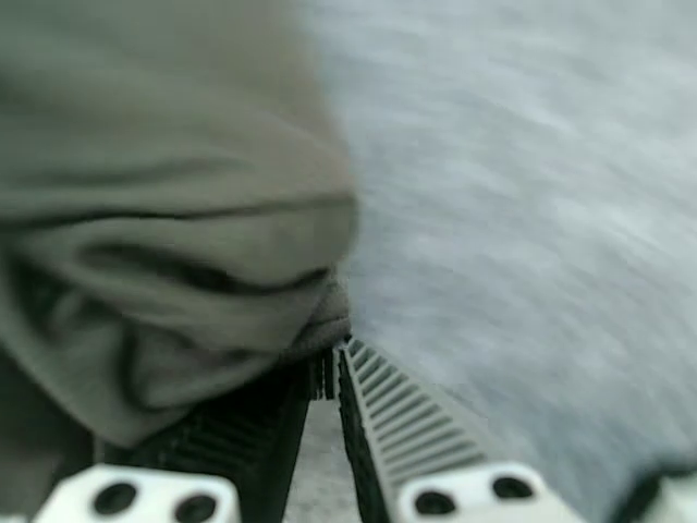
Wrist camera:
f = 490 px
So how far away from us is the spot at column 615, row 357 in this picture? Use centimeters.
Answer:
11.9 cm
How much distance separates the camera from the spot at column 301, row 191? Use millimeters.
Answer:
106 mm
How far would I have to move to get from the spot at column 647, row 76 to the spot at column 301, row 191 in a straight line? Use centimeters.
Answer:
7.1 cm
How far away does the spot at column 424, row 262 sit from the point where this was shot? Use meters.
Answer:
0.112 m
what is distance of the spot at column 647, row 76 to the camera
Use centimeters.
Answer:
9.5 cm
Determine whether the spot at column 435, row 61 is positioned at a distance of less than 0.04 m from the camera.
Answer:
No
